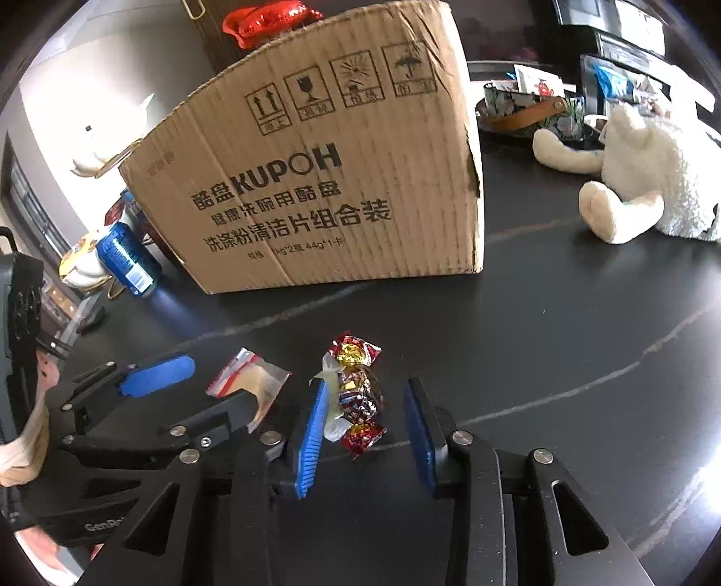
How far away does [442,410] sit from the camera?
9.1cm

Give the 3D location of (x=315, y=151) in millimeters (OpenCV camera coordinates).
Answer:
(-23, -73, 112)

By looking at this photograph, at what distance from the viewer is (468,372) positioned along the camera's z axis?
0.13m

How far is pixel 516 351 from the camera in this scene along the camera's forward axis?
127 mm

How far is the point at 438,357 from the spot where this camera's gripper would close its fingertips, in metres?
0.04

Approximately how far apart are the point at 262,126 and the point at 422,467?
0.499 ft

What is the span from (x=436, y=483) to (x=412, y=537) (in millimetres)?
56

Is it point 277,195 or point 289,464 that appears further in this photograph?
point 277,195

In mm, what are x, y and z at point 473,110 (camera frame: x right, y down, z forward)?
(47, -86, 90)

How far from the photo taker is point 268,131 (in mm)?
105

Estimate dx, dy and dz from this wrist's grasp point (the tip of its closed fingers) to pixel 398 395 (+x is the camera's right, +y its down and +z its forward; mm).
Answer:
(16, 6, 4)

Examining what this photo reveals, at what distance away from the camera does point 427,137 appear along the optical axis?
0.323 ft

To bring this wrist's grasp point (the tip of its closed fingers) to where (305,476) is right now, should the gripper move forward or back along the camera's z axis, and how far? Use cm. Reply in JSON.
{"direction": "back", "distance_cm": 6.0}

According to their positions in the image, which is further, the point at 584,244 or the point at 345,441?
the point at 584,244

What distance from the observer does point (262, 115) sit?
9.8 centimetres

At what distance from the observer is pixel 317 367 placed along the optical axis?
15.8cm

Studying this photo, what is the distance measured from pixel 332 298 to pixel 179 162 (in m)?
0.14

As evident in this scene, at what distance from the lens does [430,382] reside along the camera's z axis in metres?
0.13

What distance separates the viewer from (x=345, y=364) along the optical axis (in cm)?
14.0

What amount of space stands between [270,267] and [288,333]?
0.157 feet

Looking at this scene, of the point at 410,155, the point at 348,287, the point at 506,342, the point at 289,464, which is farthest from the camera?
the point at 348,287

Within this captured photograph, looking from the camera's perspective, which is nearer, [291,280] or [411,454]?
[411,454]

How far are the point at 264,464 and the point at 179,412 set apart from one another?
156 mm

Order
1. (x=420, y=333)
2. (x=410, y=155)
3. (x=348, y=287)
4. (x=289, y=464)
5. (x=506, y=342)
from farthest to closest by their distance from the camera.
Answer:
(x=348, y=287), (x=420, y=333), (x=506, y=342), (x=410, y=155), (x=289, y=464)

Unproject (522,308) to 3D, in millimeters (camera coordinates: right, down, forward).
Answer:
(90, -1, 141)

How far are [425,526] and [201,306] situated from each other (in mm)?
253

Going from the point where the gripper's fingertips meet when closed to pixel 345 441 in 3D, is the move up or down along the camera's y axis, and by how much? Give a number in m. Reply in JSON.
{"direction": "down", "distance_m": 0.021}
